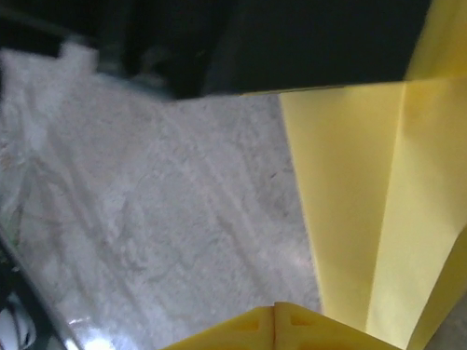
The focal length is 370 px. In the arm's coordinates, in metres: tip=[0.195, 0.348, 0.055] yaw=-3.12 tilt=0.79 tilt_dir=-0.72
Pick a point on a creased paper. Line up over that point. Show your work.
Creased paper: at (437, 195)
Spot straight below the gripper: (341, 293)
Offset right in the picture ≈ 0.034 m
Offset up in the picture ≈ 0.032 m
Picture right, in the arm's axes = (cos(yaw), sin(yaw)) = (cos(-3.12), sin(-3.12)) = (-1.000, -0.022)
Picture up, in the arm's axes = (-sin(yaw), cos(yaw)) = (0.022, -1.000)
Move = offset right × picture right + offset up × picture up = 0.034 × (-1.000, -0.022) + 0.032 × (0.022, -1.000) = (-0.033, -0.033) m
Goal = tip + move = (0.195, 0.348) + (-0.033, -0.033) = (0.162, 0.315) m
Distance to move = √((-0.033)² + (-0.033)²) = 0.047 m
Lined up before moving (within 0.02 m)? 0.047 ≥ 0.02, so no
